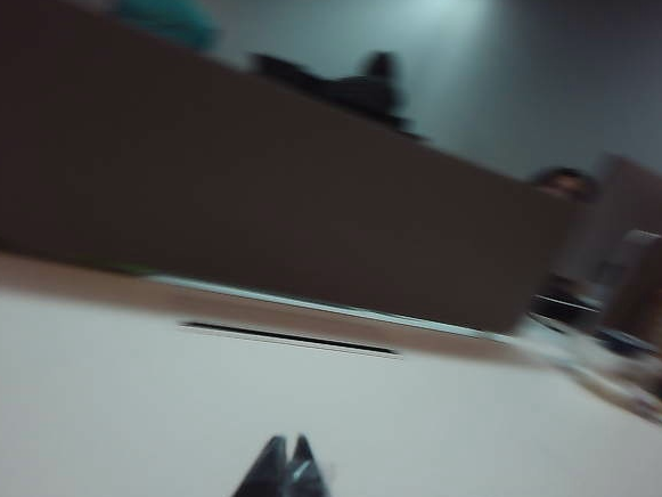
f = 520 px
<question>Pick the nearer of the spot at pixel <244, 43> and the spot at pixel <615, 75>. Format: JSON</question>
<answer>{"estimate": "spot at pixel <615, 75>"}</answer>
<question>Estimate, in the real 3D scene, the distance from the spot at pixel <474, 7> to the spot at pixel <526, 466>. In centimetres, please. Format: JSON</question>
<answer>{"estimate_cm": 452.7}</answer>
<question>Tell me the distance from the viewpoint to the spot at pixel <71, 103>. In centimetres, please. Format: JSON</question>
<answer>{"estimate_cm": 67.9}</answer>
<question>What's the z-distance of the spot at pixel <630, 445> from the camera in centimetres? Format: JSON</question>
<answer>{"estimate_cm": 86.5}</answer>
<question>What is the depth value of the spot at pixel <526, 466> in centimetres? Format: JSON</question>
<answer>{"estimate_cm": 67.7}</answer>
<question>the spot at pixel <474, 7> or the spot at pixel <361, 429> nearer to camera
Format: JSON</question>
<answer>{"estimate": "spot at pixel <361, 429>"}</answer>
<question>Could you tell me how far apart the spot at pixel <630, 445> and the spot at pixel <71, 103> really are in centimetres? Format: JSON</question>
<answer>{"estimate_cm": 100.5}</answer>
